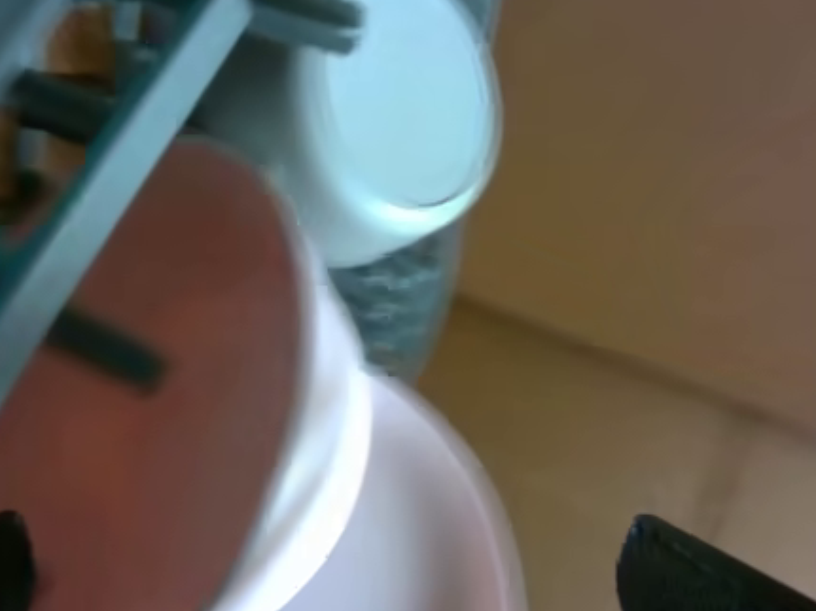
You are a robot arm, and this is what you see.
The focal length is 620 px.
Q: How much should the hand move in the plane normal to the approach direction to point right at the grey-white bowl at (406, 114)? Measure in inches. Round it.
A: 1 inch right / 2 inches up
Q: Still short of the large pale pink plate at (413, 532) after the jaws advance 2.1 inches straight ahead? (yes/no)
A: yes
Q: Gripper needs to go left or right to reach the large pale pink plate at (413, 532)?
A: right
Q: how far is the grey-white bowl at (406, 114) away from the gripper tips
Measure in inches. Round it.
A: ~6 inches
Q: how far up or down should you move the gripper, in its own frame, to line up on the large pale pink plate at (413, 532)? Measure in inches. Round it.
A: 4 inches down
